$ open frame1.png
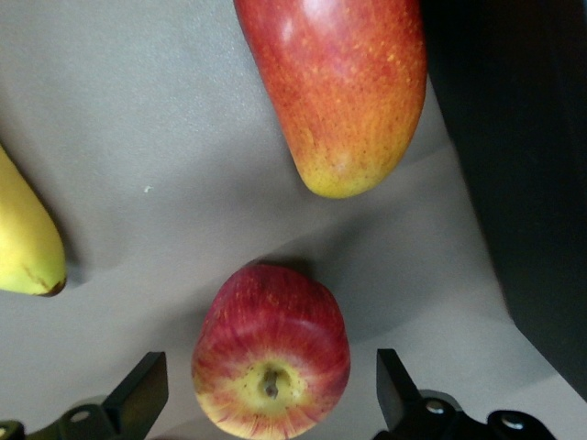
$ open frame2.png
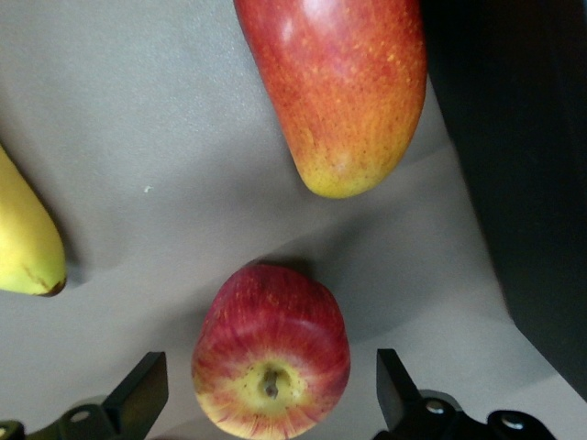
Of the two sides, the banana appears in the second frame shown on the left.
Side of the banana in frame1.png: left.
